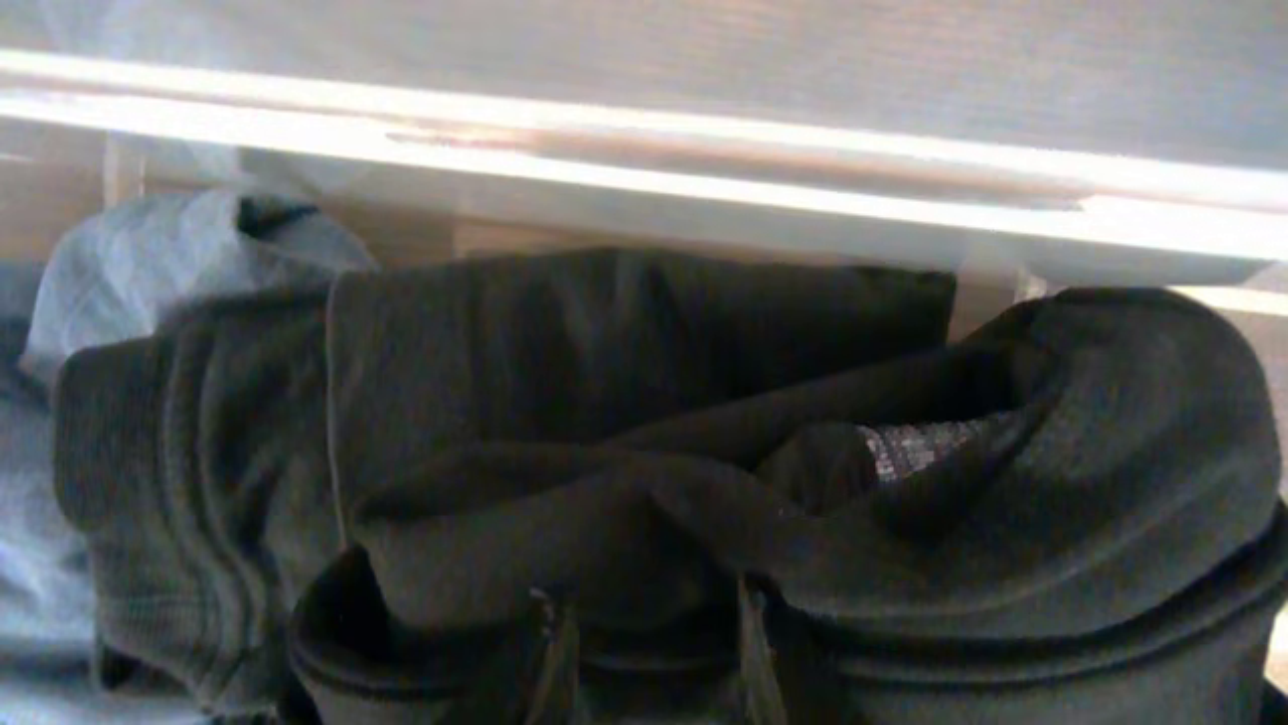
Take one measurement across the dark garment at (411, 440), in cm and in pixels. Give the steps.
Actual size ~ 15.0 cm
Edges: (91, 560), (872, 270)
Size in pixels = sqrt((872 - 91)**2 + (560 - 270)**2) = 833 px
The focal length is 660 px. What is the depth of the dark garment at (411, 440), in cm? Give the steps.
Depth = focal length * actual size / size in pixels = 660 * 15.0 / 833 = 11.9 cm
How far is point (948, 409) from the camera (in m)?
0.107
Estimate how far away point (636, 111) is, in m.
0.136
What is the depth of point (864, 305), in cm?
12.1
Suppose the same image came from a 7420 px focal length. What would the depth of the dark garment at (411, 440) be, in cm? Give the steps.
Depth = focal length * actual size / size in pixels = 7420 * 15.0 / 833 = 133.6 cm
